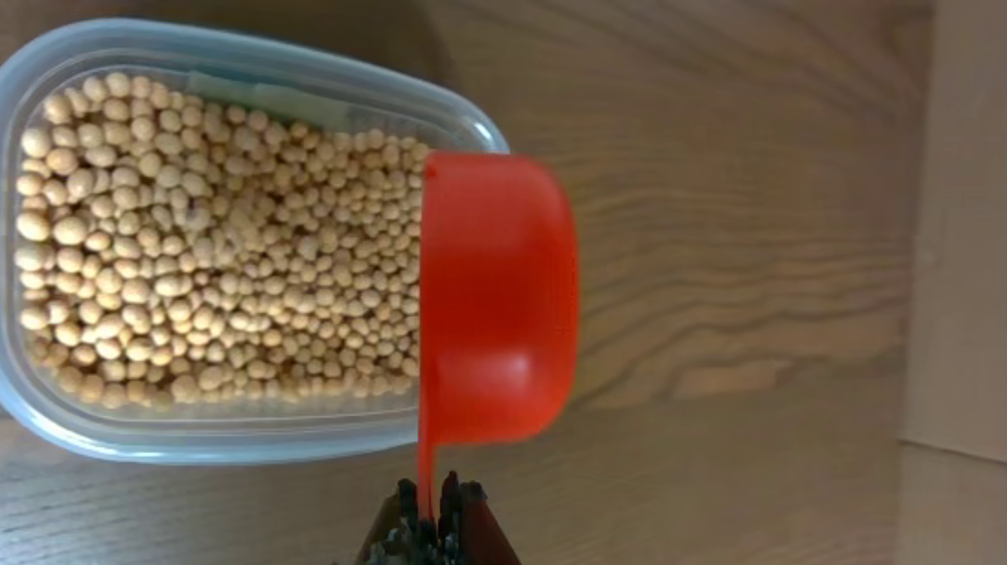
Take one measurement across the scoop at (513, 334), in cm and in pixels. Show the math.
Actual size ≈ 2.7 cm
Endpoints: (421, 333), (578, 335)
Size in the image = √((578 − 421)² + (335 − 333)²) = 157 px
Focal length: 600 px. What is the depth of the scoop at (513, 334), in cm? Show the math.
Depth = focal length × actual size / size in the image = 600 × 2.7 / 157 = 10.3 cm
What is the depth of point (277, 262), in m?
0.195
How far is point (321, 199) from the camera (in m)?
0.201
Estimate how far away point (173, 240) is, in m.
0.174
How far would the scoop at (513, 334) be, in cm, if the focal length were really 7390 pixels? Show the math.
Depth = focal length × actual size / size in the image = 7390 × 2.7 / 157 = 127.1 cm
